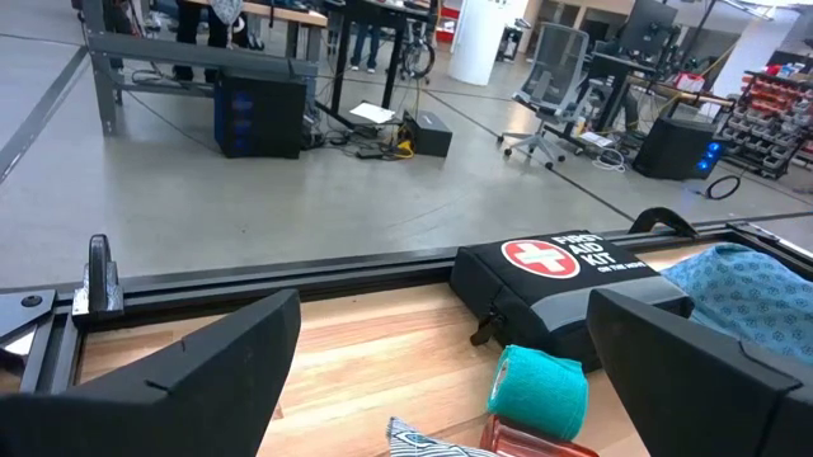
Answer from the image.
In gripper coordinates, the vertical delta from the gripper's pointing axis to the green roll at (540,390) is twelve centimetres down.
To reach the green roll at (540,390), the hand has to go right.
